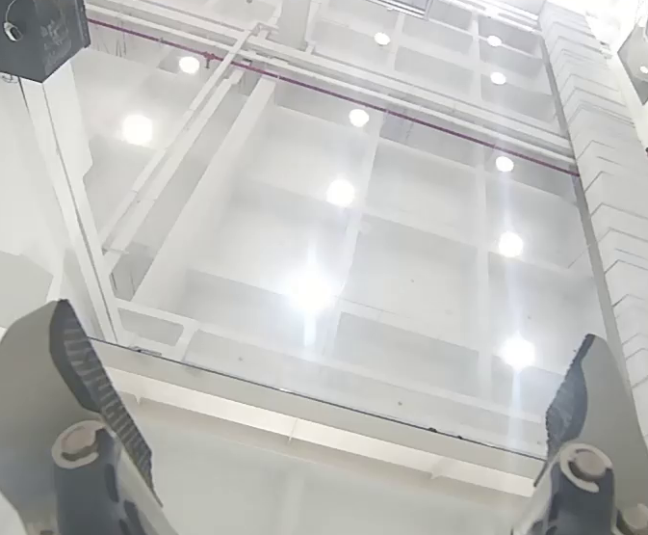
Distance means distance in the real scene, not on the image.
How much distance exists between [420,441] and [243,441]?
110.0 centimetres

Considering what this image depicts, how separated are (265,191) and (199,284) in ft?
3.466

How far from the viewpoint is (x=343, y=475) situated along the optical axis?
9.142 feet

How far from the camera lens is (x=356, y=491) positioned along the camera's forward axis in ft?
9.125

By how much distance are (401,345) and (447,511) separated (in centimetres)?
114.4

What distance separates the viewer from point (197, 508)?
8.496 feet

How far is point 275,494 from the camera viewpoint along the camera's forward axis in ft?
8.823

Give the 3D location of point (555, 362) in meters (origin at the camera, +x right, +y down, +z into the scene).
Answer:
(1.794, 0.733, 3.424)

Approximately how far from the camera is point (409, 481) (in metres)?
2.804

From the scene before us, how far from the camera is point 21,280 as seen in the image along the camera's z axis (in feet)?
7.179

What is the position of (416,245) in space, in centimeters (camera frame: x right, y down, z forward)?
(77.7, -18.4, 387.9)

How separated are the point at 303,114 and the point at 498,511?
3761 millimetres

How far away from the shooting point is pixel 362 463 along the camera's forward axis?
9.294ft

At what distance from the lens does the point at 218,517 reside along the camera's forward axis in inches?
101.27

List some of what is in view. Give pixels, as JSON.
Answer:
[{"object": "white panelled ceiling", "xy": [427, 203]}]
